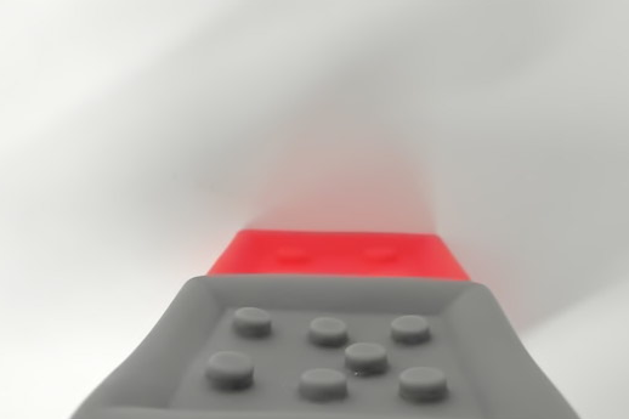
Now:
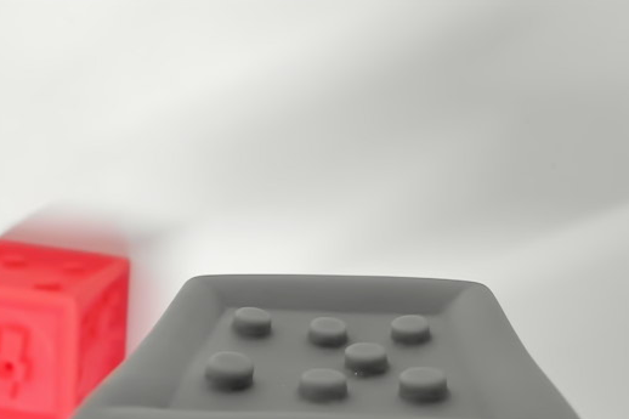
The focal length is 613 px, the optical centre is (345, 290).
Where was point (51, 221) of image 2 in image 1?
[324, 192]
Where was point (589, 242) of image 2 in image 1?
out of view
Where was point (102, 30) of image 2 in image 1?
out of view
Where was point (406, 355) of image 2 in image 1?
moved
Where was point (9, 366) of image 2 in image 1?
out of view
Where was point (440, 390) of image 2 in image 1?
on the gripper
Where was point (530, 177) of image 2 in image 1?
out of view
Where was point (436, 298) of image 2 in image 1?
moved
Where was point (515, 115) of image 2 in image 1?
out of view
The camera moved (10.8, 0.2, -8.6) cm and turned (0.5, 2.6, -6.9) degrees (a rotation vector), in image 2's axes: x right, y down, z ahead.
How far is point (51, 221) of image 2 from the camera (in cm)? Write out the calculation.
Same point in image 1: (324, 192)
Lens distortion: small
Corrected for the turn = (324, 192) rotated by (-0.5, -2.6, 6.9) degrees = (308, 194)
Parallax in x = 308 - 51 = 257 px
Pixels from centre = 308 - 345 = -37 px
Depth = (focal length * move right - pixels from centre * move ahead) / parallax = (613 * 10.8 - (-37) * (-8.6)) / 257 = (6620.4 - 318.2) / 257 = 6302.2 / 257 = 24.5 cm
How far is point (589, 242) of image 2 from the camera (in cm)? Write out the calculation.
Same point in image 1: out of view, so can't triangulate
Estimated depth ≈ 25.0 cm
